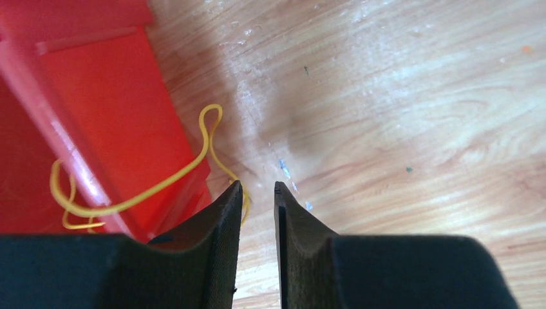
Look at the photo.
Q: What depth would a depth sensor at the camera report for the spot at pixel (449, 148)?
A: around 14.7 cm
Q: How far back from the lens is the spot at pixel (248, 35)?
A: around 13.6 cm
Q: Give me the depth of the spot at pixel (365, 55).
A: around 13.1 cm
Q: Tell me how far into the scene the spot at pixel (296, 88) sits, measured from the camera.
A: around 14.5 cm
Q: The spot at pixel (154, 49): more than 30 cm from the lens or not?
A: nope
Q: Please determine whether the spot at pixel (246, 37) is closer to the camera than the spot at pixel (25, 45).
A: nope
